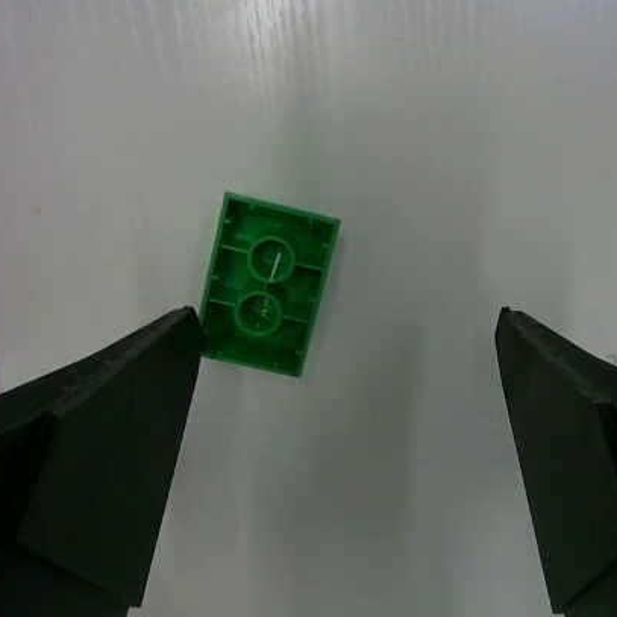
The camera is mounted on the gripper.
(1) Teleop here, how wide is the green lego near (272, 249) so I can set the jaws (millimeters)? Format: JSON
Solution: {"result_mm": 32}
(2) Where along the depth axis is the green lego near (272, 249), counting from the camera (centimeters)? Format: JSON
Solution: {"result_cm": 16.4}
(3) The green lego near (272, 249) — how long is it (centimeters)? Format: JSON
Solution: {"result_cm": 4.6}
